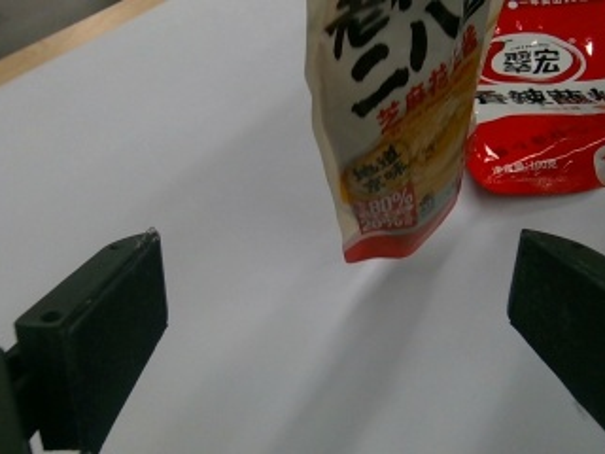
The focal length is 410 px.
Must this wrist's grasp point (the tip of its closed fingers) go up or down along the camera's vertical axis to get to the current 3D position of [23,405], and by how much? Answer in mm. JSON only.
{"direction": "down", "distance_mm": 20}

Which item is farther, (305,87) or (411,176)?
(305,87)

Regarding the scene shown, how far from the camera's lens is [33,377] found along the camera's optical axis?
0.062 m

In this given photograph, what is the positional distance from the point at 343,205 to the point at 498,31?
0.295 meters

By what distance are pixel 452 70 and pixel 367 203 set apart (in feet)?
0.172

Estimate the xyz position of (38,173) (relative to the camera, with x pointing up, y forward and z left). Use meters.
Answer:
(0.038, 0.285, 0.188)

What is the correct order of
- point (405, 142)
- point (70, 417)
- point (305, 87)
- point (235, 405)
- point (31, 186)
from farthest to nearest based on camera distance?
point (305, 87) → point (31, 186) → point (235, 405) → point (405, 142) → point (70, 417)

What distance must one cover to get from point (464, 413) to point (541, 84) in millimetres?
257

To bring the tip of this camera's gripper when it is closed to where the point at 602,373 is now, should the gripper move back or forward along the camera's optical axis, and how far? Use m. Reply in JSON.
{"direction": "back", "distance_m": 0.051}

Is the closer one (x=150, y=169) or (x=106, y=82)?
(x=150, y=169)

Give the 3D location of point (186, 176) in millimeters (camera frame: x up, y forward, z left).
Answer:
(34, 277, 79)

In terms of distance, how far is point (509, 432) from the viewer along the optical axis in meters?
0.179

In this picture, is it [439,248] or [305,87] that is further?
[305,87]

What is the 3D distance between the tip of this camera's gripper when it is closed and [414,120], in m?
0.052

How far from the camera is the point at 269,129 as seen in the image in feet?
0.990

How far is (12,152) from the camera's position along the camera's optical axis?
0.982 ft

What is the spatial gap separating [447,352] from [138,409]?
0.490 feet

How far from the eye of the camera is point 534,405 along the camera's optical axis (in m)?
0.184

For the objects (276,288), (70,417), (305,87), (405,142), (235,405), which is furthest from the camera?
(305,87)

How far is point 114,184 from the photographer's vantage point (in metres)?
0.275

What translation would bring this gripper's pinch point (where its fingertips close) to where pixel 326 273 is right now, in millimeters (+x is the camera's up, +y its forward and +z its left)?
(-19, 116, -5)

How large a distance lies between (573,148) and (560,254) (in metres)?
0.223

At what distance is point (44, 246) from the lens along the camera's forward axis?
0.247m

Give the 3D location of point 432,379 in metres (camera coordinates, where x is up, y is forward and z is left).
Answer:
(-0.071, 0.193, -0.061)

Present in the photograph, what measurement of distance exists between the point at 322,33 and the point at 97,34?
1.409 ft

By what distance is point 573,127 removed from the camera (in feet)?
0.846

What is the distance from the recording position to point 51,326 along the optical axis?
0.196 ft
